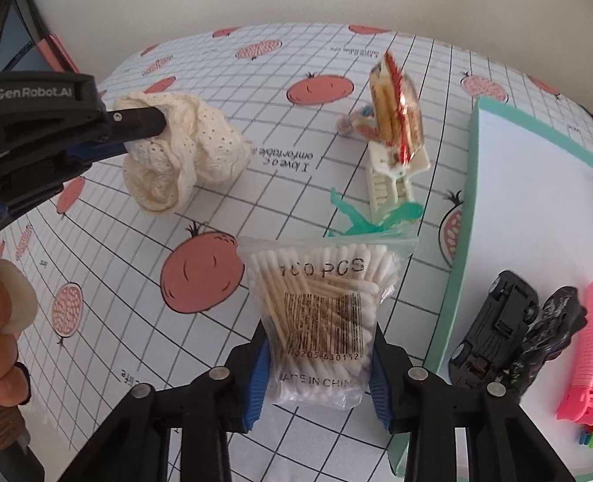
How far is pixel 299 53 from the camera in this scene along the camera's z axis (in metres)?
0.315

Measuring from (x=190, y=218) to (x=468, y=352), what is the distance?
215 mm

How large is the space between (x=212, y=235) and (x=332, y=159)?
111mm

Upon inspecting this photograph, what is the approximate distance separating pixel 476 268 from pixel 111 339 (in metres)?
0.281

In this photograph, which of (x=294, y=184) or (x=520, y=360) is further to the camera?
(x=294, y=184)

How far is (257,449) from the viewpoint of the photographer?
0.125 meters

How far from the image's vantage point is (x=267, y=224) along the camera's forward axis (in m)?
0.192

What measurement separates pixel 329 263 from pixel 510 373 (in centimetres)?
11.5

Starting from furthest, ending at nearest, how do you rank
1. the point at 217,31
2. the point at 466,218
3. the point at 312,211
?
the point at 217,31 → the point at 312,211 → the point at 466,218

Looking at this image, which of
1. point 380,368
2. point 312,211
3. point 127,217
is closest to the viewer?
point 380,368

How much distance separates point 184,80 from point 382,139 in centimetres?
37.5

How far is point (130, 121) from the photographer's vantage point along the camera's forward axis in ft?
0.370

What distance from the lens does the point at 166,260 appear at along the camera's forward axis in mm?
196

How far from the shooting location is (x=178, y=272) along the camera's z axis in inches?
7.43

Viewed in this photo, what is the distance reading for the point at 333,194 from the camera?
0.187 metres

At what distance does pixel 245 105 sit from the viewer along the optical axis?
269 mm

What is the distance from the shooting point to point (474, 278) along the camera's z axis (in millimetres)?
145

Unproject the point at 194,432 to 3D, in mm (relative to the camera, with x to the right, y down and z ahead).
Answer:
(-26, 47, 51)

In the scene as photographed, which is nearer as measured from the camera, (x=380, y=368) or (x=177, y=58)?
(x=380, y=368)

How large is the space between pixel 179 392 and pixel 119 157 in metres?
0.329

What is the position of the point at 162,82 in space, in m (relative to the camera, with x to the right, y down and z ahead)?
(-0.237, -0.276, 0.368)

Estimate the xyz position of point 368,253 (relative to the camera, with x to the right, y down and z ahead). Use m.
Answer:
(0.027, 0.005, 0.098)

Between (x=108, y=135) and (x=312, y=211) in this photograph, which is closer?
(x=108, y=135)
